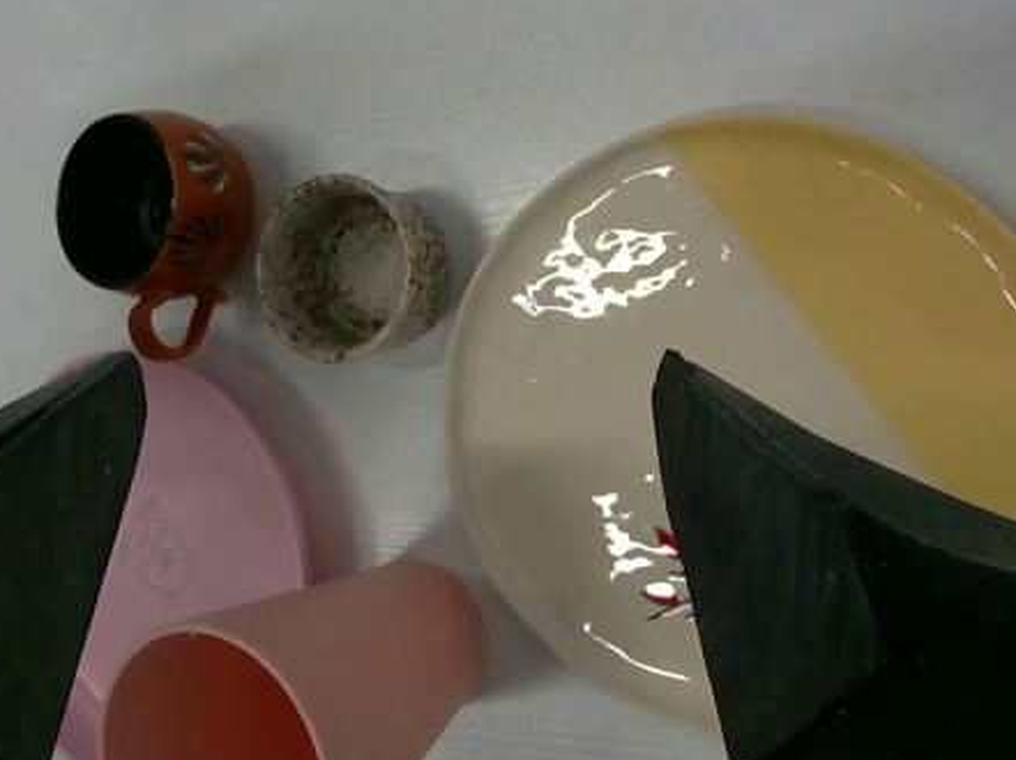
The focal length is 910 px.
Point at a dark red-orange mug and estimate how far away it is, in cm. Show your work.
Position in the image: (139, 169)
Edges: (58, 186), (234, 266)
Apparent size = √((234 - 58)² + (266 - 186)²) = 193 px
True size ≈ 8.4 cm
Distance = focal length · true size / apparent size = 910 · 8.4 / 193 = 39.6 cm
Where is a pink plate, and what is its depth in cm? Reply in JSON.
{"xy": [210, 537], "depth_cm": 41.4}
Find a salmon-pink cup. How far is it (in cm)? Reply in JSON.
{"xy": [247, 731], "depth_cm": 30.6}
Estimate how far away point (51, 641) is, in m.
0.11
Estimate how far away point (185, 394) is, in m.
0.41
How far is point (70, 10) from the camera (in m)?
0.48
